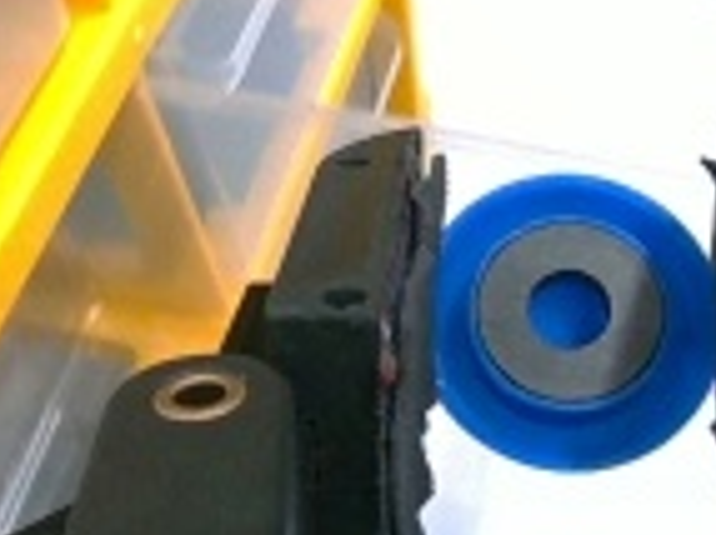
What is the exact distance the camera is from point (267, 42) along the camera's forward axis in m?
0.246

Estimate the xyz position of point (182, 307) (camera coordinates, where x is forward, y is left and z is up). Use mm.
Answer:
(252, 39, -9)

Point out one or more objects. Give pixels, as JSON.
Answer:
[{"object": "blue disc", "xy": [573, 352]}]

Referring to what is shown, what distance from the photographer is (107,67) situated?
0.585 ft

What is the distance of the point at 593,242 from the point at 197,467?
0.126 ft

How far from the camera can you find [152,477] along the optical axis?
0.213ft

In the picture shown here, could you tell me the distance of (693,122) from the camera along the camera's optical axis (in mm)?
424

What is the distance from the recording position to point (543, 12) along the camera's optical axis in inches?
18.34

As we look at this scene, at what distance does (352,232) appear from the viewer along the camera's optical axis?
86 millimetres

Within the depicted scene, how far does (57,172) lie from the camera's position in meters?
0.170

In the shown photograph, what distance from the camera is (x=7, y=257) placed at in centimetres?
16.2

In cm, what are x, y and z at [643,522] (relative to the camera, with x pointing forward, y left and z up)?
(34.1, -9.1, -8.0)

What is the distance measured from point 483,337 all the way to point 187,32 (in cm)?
12.7

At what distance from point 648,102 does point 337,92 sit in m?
0.182
